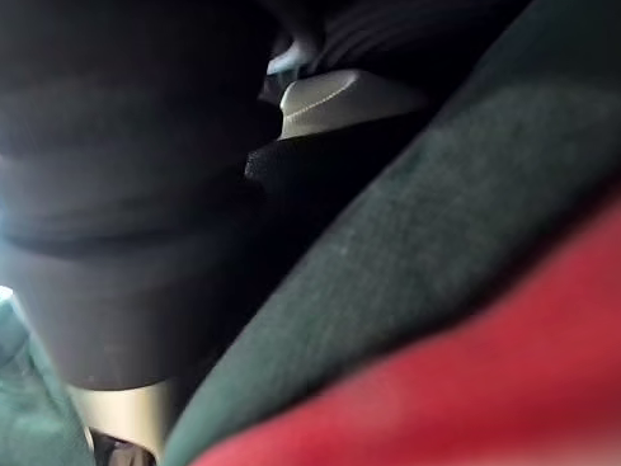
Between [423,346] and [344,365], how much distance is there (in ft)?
0.04

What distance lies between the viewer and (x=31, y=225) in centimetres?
8.5

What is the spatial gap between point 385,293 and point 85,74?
0.222ft

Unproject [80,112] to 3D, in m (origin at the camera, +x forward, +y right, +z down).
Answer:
(0.075, -0.046, -0.024)

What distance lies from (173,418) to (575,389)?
74 mm

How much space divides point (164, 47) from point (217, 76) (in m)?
0.01

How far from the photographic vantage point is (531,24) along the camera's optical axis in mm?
65

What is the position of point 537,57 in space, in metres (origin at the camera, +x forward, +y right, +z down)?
(0.060, 0.035, -0.027)

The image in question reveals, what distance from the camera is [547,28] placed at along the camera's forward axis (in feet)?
0.20

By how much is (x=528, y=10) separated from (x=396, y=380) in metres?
0.07

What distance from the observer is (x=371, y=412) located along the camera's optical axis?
44 millimetres

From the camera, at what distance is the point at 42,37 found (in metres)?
0.06

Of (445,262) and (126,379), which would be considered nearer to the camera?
(445,262)

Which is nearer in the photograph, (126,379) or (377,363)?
(377,363)

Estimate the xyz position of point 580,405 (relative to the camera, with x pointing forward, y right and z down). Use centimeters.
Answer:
(3.4, 2.3, 1.5)

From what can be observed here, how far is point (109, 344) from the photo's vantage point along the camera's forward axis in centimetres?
9.1

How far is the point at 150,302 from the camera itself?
0.08 metres

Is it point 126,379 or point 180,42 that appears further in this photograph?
point 126,379

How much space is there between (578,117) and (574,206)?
0.061 feet

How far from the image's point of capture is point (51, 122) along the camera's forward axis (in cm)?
7.3

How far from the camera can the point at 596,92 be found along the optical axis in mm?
55
